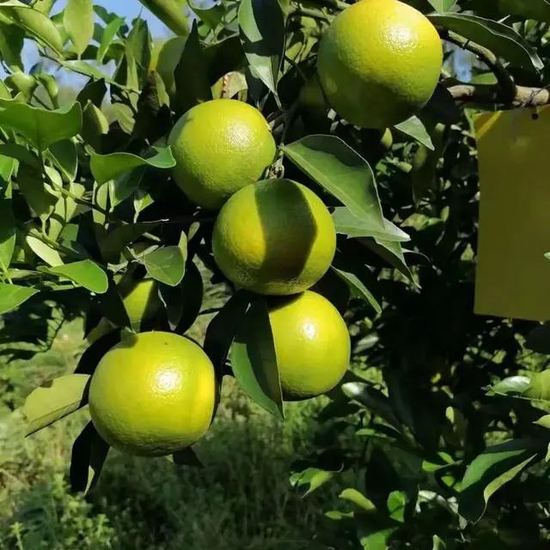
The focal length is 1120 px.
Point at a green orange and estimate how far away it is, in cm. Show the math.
Location: (153, 394)
Opposite edges: (97, 430), (207, 357)
Span in the image = √((207 - 97)² + (430 - 357)²) = 132 px
True span ≈ 7.7 cm
Depth = focal length × true span / span in the image = 1120 × 7.7 / 132 = 65.3 cm
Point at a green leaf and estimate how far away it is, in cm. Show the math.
Location: (258, 360)
Opposite edges: (252, 304), (268, 412)
Span in the image = √((268 - 252)² + (412 - 304)²) = 109 px
True span ≈ 6.2 cm
Depth = focal length × true span / span in the image = 1120 × 6.2 / 109 = 63.7 cm
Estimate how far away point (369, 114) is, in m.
0.63
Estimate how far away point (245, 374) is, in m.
0.64
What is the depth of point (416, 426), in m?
0.95
